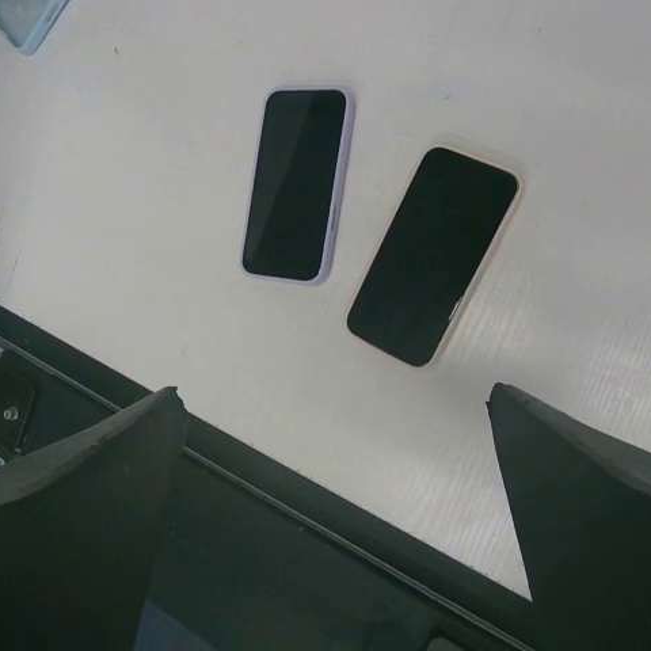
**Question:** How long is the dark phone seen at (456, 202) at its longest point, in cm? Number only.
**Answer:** 14.3

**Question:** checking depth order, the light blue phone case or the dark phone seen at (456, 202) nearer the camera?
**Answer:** dark phone

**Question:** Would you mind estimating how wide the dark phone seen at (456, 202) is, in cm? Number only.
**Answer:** 6.8

